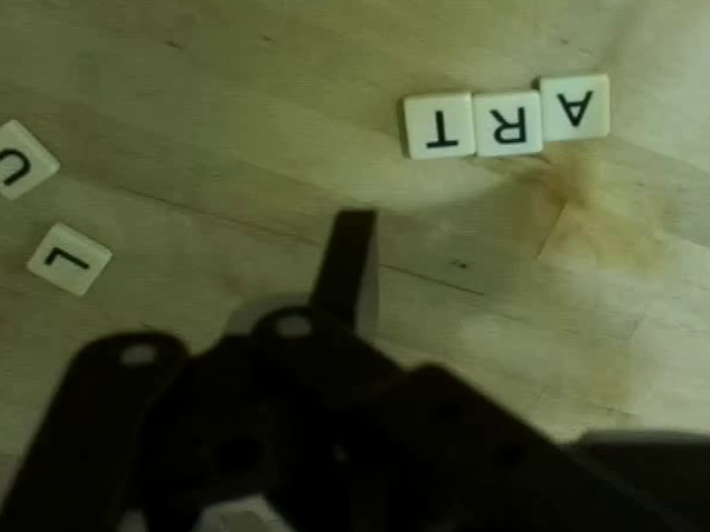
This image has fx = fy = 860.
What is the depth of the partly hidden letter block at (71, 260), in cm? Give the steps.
Actual span ≈ 1.8 cm
Endpoints: (40, 243), (96, 275)
Span in pixels = sqrt((96 - 40)^2 + (275 - 243)^2) = 64 px
Distance from the camera = focal length * actual span / span in pixels = 860 * 1.8 / 64 = 24.2 cm
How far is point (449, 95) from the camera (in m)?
0.237
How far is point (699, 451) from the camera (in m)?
0.094
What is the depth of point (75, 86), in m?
0.236
